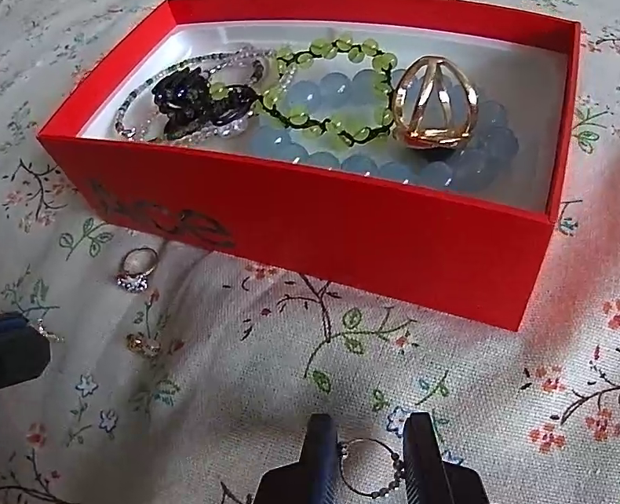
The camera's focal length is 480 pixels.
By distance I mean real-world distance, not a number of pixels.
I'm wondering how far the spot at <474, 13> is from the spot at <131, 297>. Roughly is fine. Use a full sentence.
From the spot at <131, 297> to the spot at <474, 13> it is 166 mm.
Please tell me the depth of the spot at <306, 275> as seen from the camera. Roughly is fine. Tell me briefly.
The scene depth at the spot at <306, 275> is 168 mm.
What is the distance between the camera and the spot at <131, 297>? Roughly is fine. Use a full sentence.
The camera is separated from the spot at <131, 297> by 185 mm.
